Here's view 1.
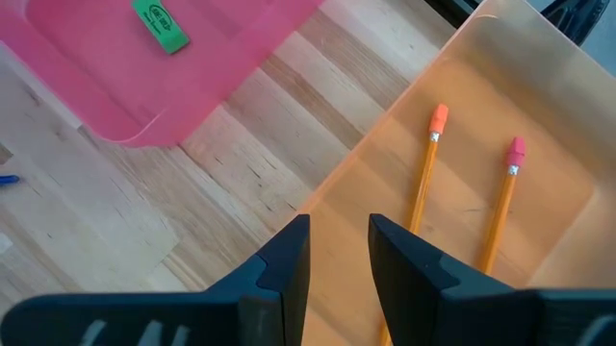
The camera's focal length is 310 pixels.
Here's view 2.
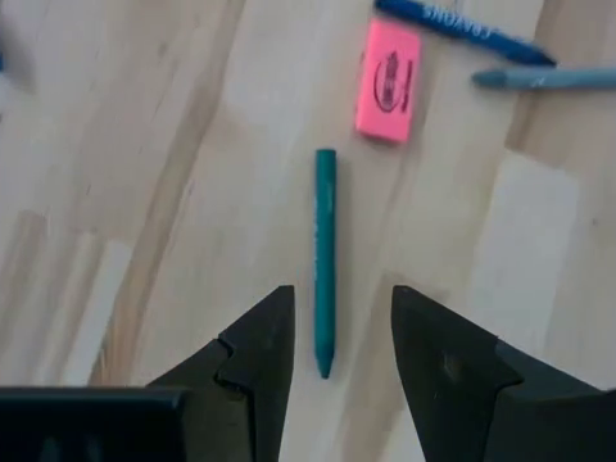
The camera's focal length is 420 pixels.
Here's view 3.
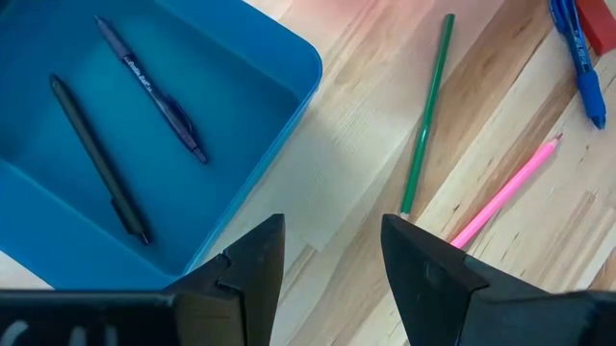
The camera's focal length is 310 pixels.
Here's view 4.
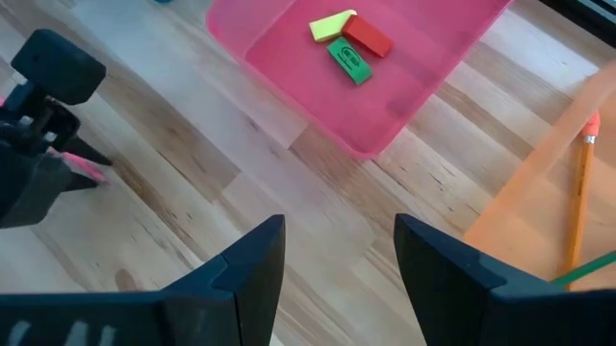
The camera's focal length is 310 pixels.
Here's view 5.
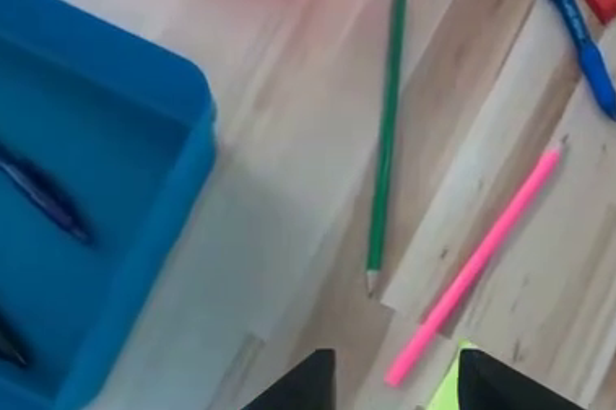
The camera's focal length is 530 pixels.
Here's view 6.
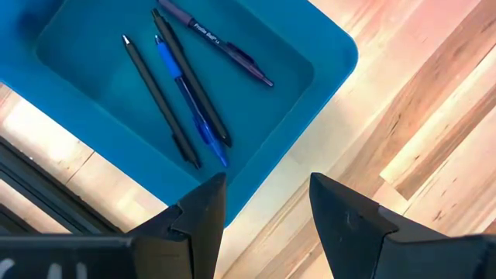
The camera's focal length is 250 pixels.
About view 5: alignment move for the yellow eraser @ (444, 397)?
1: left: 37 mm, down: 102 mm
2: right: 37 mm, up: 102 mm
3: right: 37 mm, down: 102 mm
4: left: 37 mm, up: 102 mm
3
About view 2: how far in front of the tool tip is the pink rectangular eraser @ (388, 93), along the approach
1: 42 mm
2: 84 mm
2
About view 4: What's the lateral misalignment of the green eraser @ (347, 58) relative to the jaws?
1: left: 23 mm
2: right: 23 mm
2
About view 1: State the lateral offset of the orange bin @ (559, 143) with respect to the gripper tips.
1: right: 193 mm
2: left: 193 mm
1
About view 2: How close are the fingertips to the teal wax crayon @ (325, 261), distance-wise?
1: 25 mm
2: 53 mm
2
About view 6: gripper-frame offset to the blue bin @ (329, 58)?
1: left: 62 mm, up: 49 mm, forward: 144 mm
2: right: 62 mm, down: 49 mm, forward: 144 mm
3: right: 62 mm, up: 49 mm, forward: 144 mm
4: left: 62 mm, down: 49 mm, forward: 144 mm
3
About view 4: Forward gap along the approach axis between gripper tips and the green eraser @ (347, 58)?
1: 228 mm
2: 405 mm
1
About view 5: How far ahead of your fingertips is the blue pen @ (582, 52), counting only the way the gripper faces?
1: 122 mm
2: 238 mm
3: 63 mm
2
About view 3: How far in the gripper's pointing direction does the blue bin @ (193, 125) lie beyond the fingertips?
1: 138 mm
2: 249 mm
1
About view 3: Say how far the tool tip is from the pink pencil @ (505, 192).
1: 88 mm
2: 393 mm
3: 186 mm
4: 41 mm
3
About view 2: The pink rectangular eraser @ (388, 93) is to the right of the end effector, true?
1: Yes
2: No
1
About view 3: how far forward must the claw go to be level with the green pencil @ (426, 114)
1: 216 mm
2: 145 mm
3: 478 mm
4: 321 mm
2
